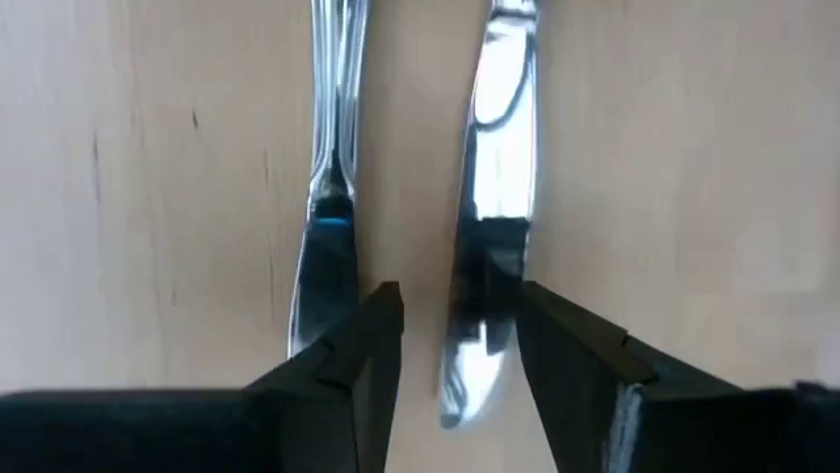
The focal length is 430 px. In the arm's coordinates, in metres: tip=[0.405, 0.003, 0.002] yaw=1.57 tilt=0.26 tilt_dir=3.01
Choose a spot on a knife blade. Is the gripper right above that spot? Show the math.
Knife blade: at (492, 263)
Going straight down, the gripper lands at: (459, 307)
Gap right in the image ≈ 0.008 m
Gap up in the image ≈ 0.012 m
Image right, in the arm's axes = (cos(yaw), sin(yaw)) = (cos(1.57), sin(1.57)) = (0.001, 1.000)
Image up, in the arm's axes = (-sin(yaw), cos(yaw)) = (-1.000, 0.001)
Move = gap right × image right + gap up × image up = 0.008 × (0.001, 1.000) + 0.012 × (-1.000, 0.001) = (-0.012, 0.008) m
Goal = tip + move = (0.405, 0.003) + (-0.012, 0.008) = (0.393, 0.011) m
Length of the move = √((-0.012)² + 0.008²) = 0.014 m
Lined up (within 0.02 m)? 0.014 < 0.02, so yes
